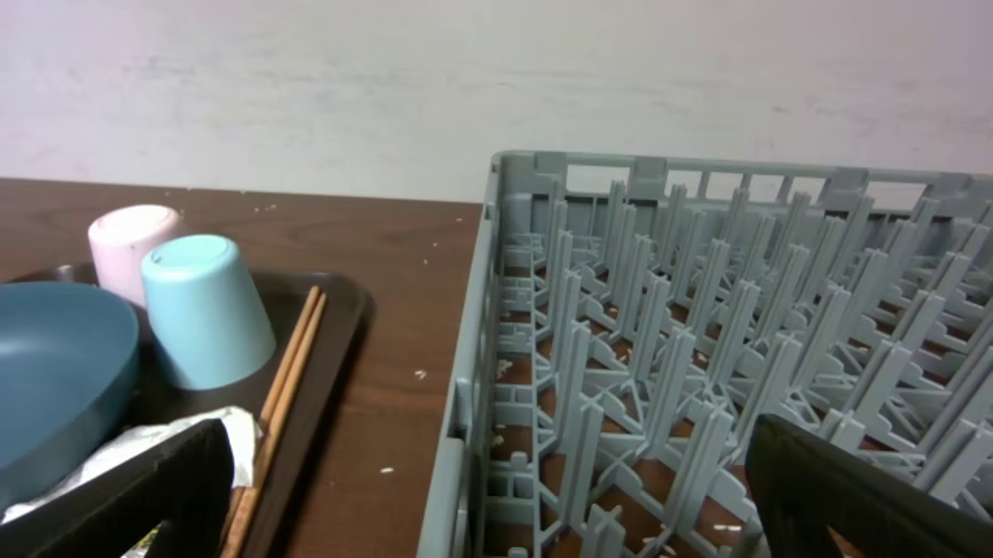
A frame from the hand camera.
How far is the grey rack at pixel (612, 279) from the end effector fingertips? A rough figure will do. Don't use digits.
Thirty-six centimetres

